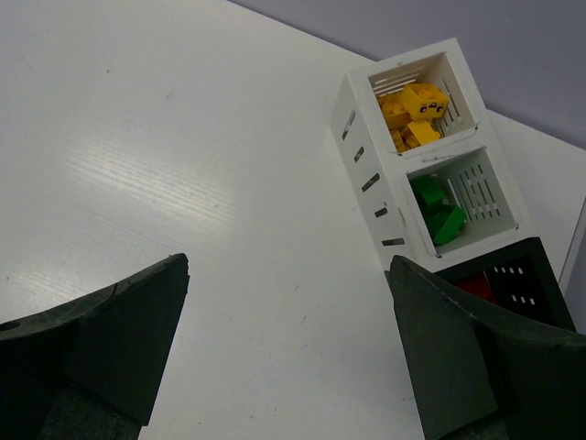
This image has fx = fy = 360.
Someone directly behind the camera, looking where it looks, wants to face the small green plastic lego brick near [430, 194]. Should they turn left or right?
right

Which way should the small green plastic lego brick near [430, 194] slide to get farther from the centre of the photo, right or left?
right

